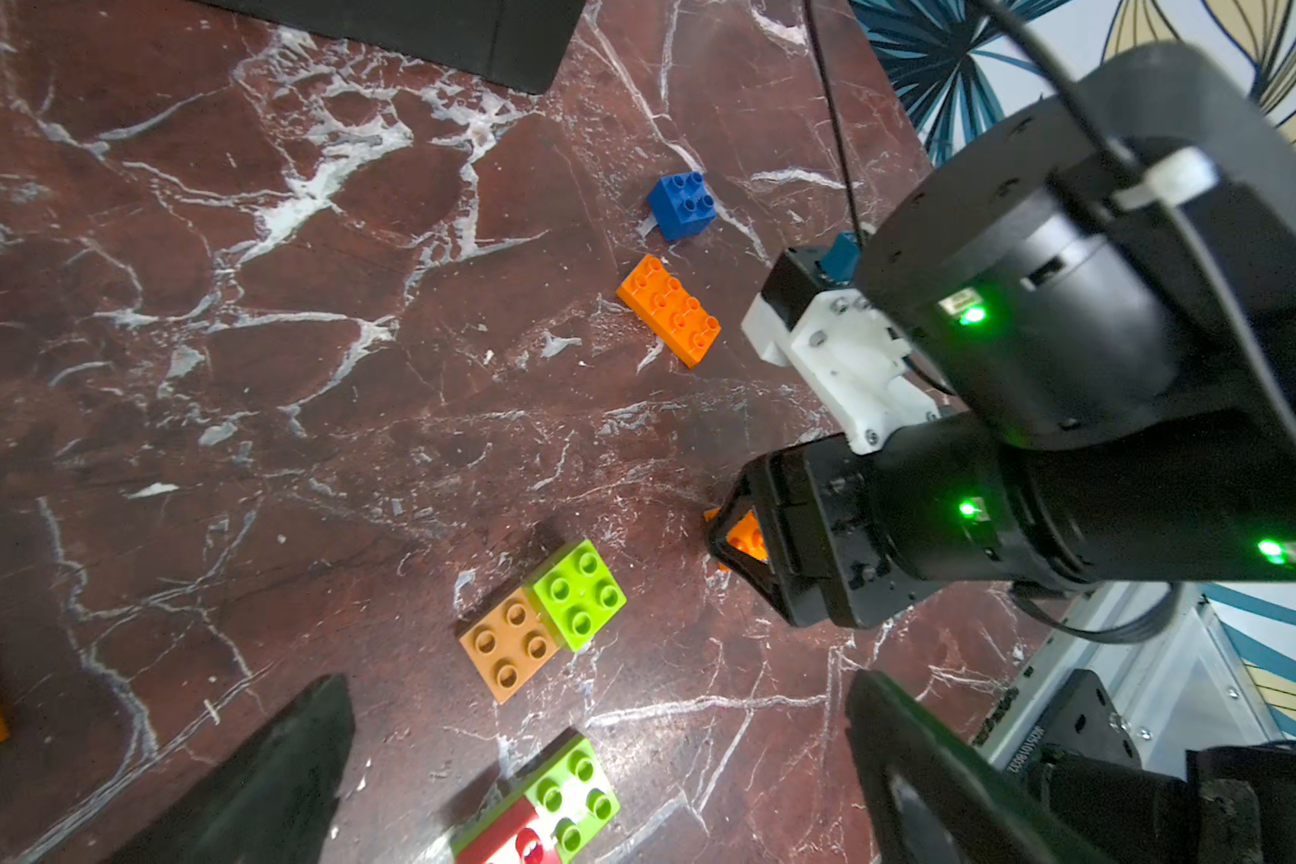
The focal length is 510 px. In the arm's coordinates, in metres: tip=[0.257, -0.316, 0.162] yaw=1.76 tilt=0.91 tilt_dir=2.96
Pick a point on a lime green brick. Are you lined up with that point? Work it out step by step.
Lime green brick: at (576, 591)
Spot straight below the gripper: (450, 644)
Gap right in the image ~ 0.046 m
Gap up in the image ~ 0.020 m
Image right, in the arm's axes = (cos(yaw), sin(yaw)) = (cos(1.76), sin(1.76)) = (-0.188, 0.982)
Image up, in the arm's axes = (-sin(yaw), cos(yaw)) = (-0.982, -0.188)
Move = gap right * image right + gap up * image up = 0.046 * (-0.188, 0.982) + 0.020 * (-0.982, -0.188) = (-0.028, 0.041) m
New position = tip + move = (0.257, -0.316) + (-0.028, 0.041) = (0.229, -0.275) m
Length of the move = sqrt((-0.028)**2 + 0.041**2) = 0.050 m
Lined up (within 0.02 m)? 0.050 >= 0.02, so no
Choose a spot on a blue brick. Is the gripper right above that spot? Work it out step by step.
Blue brick: at (683, 206)
Spot straight below the gripper: (450, 644)
Gap right in the image ~ 0.114 m
Gap up in the image ~ 0.233 m
Image right, in the arm's axes = (cos(yaw), sin(yaw)) = (cos(1.76), sin(1.76)) = (-0.188, 0.982)
Image up, in the arm's axes = (-sin(yaw), cos(yaw)) = (-0.982, -0.188)
Move = gap right * image right + gap up * image up = 0.114 * (-0.188, 0.982) + 0.233 * (-0.982, -0.188) = (-0.250, 0.068) m
New position = tip + move = (0.257, -0.316) + (-0.250, 0.068) = (0.007, -0.248) m
Length of the move = sqrt((-0.250)**2 + 0.068**2) = 0.259 m
Lined up (within 0.02 m)? 0.259 >= 0.02, so no
